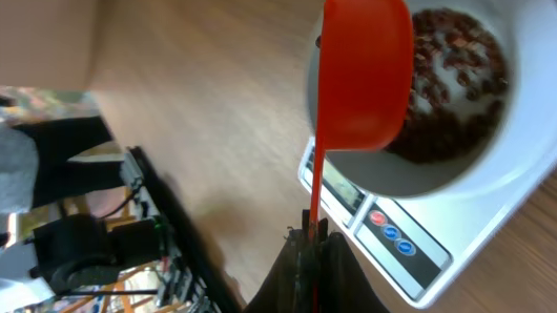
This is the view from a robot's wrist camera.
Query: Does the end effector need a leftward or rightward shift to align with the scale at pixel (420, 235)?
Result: right
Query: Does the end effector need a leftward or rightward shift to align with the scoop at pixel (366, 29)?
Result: right
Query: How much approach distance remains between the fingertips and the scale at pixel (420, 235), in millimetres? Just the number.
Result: 110
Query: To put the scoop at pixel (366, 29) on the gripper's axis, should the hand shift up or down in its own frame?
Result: up
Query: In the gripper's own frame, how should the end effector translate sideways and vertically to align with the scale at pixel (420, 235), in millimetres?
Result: 67 to the right / 96 down
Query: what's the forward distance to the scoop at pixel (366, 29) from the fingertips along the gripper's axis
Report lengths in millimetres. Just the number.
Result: 31
